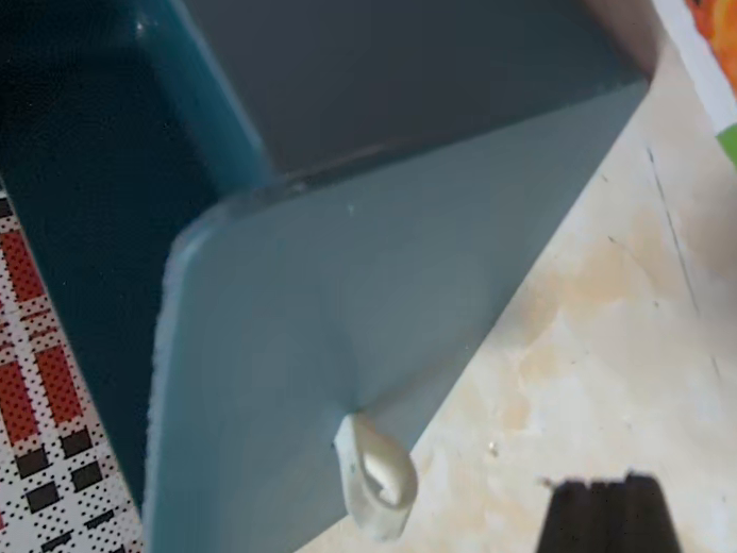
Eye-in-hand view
Input: Compare the spot at pixel (649, 253) with the spot at pixel (612, 493): which one is closer to the camera?
Output: Looks like the spot at pixel (612, 493).
Input: Using depth, how far is the spot at pixel (649, 253) from the spot at pixel (735, 105)?
Output: The distance is about 3.1 cm.
Input: The spot at pixel (442, 341) is how far from the camera?
Output: Its depth is about 15.0 cm.
